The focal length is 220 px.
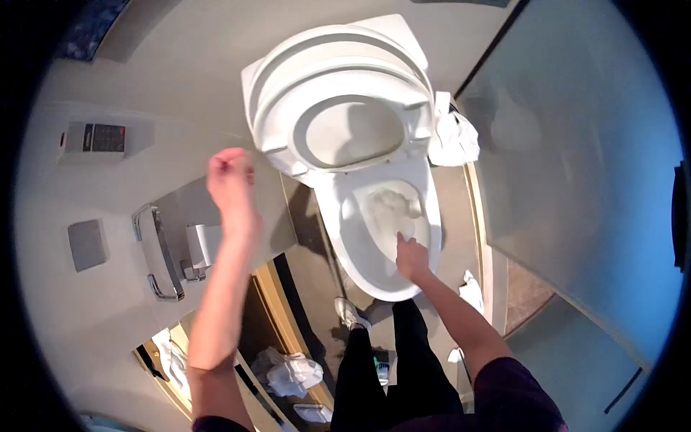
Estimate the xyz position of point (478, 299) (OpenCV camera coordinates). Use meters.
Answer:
(0.700, 0.458, 1.027)

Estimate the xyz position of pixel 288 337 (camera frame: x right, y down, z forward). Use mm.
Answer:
(-311, 584, 921)

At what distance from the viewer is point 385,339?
3.970 ft

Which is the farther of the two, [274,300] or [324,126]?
[274,300]

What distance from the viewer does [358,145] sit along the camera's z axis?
54.8cm

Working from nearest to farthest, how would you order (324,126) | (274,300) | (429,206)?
1. (324,126)
2. (429,206)
3. (274,300)

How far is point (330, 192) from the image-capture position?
0.680 meters

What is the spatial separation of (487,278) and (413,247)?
0.767m

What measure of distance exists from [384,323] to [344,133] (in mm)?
1205

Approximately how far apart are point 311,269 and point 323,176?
2.216 feet

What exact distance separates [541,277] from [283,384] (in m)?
1.259

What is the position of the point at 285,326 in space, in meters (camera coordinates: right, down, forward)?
(-0.316, 0.513, 0.913)

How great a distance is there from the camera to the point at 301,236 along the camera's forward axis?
1.449 metres

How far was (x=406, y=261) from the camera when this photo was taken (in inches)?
20.43

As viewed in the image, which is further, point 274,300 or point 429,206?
point 274,300

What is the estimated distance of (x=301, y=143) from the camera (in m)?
0.462

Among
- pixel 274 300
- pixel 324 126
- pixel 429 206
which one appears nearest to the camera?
pixel 324 126

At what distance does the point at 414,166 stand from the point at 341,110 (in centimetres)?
32.9

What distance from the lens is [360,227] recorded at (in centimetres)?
84.2

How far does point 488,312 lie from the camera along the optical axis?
1018mm

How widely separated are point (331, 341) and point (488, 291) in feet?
3.179

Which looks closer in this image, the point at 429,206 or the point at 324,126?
the point at 324,126

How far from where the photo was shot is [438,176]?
42.46 inches
